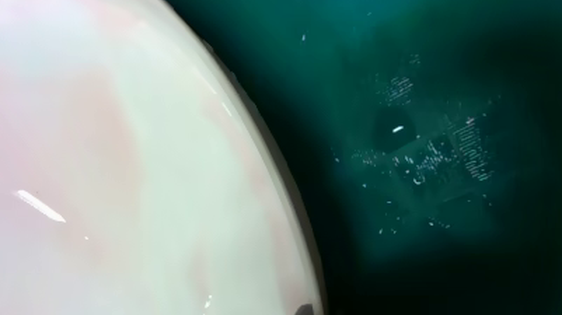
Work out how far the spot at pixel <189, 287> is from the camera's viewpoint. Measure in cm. Estimated at 11 cm.
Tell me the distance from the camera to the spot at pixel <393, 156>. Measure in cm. The spot at pixel <393, 156> sits about 9 cm away.
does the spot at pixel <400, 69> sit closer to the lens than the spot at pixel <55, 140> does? Yes.
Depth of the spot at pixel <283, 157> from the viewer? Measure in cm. I'd estimate 10 cm.
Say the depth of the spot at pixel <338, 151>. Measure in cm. Around 9 cm.
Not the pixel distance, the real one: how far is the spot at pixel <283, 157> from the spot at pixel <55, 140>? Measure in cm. About 6 cm, straight-line.
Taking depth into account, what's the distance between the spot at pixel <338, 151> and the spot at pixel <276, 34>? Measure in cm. ~3 cm
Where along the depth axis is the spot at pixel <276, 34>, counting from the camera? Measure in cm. It's about 10 cm away.
